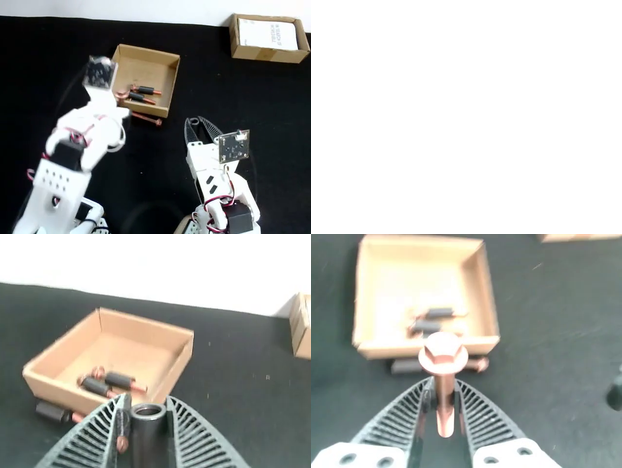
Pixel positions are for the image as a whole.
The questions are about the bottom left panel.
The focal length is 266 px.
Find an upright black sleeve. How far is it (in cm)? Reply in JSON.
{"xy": [148, 440], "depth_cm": 12.6}
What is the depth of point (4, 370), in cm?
38.2
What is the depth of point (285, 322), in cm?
48.4
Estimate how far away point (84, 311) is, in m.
0.509
